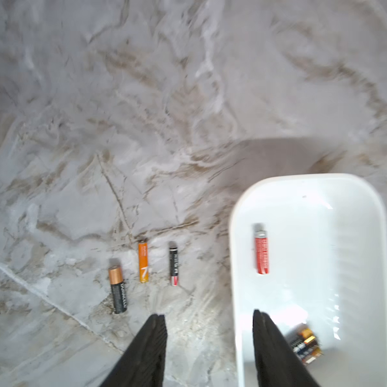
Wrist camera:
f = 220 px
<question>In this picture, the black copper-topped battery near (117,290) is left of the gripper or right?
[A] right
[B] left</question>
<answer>B</answer>
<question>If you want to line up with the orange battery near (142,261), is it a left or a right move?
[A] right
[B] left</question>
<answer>B</answer>
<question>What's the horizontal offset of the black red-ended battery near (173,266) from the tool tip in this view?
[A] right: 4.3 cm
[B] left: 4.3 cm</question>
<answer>B</answer>
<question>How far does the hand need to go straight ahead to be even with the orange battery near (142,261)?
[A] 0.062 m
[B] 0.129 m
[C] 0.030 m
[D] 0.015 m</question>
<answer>B</answer>
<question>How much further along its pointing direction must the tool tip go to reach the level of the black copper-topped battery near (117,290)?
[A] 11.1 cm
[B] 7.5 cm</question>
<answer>A</answer>
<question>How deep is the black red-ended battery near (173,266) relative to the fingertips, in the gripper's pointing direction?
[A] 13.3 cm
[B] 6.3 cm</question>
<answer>A</answer>
